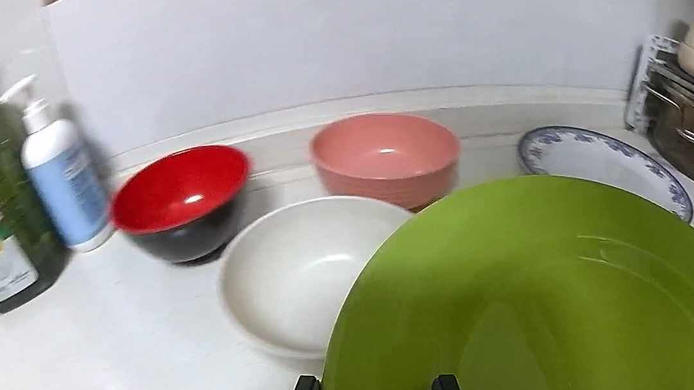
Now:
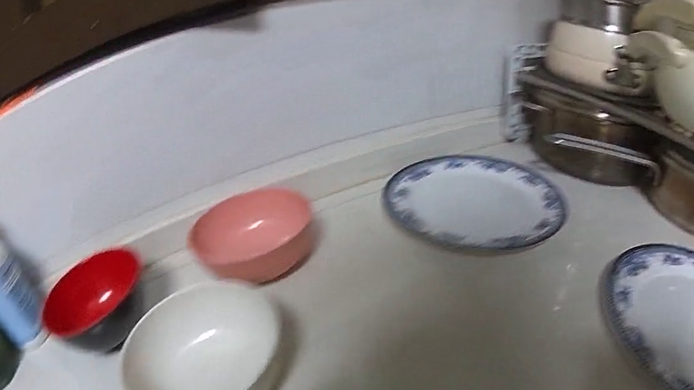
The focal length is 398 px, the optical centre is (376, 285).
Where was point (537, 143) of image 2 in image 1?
[657, 137]
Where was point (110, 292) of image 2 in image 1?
[203, 195]
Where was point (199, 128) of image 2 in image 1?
[334, 35]
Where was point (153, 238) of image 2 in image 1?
[254, 146]
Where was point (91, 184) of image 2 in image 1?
[194, 74]
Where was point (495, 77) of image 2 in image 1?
[626, 61]
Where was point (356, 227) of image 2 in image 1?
[489, 176]
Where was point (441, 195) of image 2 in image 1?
[574, 164]
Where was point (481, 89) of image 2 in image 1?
[612, 70]
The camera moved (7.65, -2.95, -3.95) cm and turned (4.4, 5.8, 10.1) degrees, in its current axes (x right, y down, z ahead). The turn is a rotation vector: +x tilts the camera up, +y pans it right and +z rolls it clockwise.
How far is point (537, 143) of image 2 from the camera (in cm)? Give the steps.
In image 1: (657, 137)
Lens distortion: too large to triangulate
Depth ≈ 52.5 cm
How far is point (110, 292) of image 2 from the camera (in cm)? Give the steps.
In image 1: (203, 195)
Lens distortion: too large to triangulate
Depth ≈ 33.7 cm
